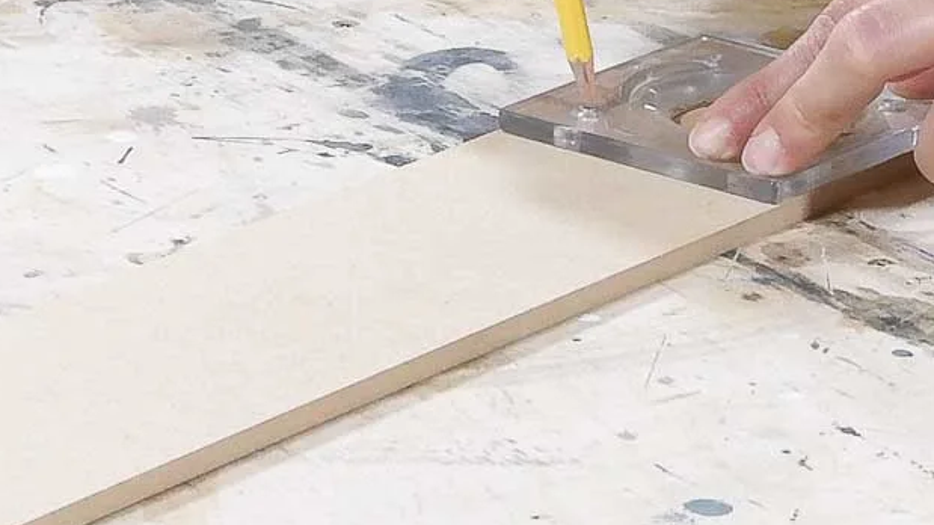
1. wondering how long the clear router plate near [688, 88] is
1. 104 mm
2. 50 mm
1
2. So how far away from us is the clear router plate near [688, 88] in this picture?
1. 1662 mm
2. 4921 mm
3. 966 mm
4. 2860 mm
3
